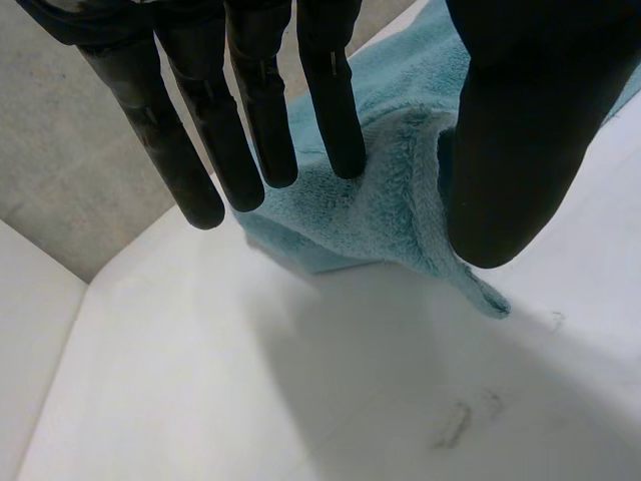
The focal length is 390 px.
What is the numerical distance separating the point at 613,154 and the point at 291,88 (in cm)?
53.3

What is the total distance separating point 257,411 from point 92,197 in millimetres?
520

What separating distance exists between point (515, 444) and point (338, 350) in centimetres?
8.3

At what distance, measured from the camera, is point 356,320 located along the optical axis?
0.184 meters

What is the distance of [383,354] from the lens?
0.522 feet

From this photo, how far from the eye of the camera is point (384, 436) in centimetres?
13.2

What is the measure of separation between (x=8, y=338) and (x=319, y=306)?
356 mm

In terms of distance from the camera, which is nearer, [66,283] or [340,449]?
[340,449]

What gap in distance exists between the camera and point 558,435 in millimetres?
104

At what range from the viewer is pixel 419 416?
0.428 ft

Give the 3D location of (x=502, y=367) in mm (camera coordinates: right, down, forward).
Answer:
(58, 40, 126)

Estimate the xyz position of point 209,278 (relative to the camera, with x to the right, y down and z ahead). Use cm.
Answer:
(-9.3, 2.9, 32.9)

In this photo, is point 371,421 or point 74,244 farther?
point 74,244

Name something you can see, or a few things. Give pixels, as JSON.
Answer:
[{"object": "cloth", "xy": [381, 210]}]

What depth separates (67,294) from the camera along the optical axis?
1.720 ft

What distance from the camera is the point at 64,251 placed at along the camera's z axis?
22.97 inches

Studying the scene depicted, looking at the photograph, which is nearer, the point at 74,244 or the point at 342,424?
the point at 342,424

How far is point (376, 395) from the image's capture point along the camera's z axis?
0.147 metres
